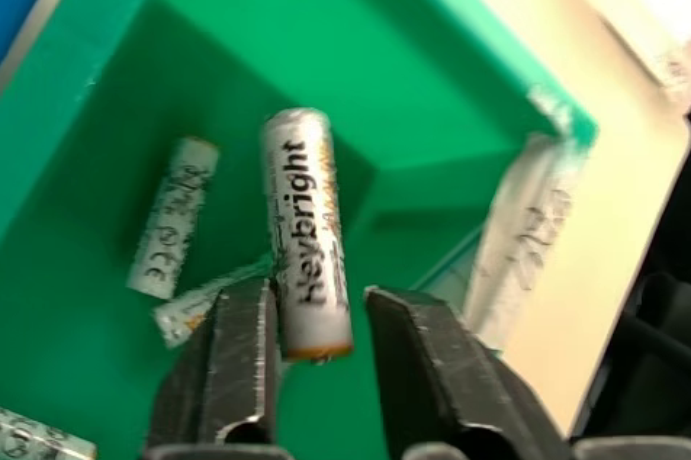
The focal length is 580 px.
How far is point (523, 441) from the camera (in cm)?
6.5
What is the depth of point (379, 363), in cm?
10.5
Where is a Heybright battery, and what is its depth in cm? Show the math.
Position in the image: (305, 231)
Opposite edges: (271, 238), (340, 231)
Size in the image = sqrt((340 - 271)^2 + (238 - 231)^2) = 69 px
Actual size: about 1.4 cm
Depth = focal length * actual size / size in the image = 580 * 1.4 / 69 = 11.8 cm
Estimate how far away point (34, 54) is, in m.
0.10
